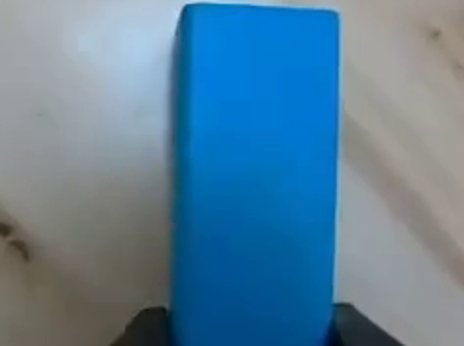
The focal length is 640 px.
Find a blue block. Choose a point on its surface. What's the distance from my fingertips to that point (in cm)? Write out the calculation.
Where the fingertips would meet: at (226, 342), depth ~ 10.9 cm
Blue block: at (259, 53), depth ~ 8.1 cm
Forward = object depth - fingertip depth = 8.1 - 10.9 = -2.8 cm
Right of the fingertips ~ 0.2 cm
Down from the fingertips ~ -4.2 cm
Total distance = sqrt(forward**2 + right**2 + down**2) = sqrt((-2.8)**2 + 0.2**2 + (-4.2)**2) = 5.1 cm
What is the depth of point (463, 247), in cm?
9.7
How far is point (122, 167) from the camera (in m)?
0.094
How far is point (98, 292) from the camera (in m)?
0.095
